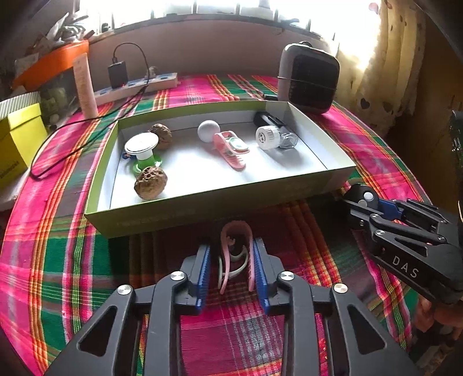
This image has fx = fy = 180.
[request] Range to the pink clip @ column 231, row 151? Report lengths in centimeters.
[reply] 16.8cm
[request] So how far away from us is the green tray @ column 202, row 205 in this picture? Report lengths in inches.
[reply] 4.7in
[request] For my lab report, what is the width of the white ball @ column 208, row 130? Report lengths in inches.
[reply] 1.0in
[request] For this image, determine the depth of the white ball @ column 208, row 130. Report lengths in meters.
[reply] 0.190m
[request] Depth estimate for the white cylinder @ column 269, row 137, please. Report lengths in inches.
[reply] 7.2in
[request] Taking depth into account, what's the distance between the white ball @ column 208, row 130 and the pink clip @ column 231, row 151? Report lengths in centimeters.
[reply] 4.6cm
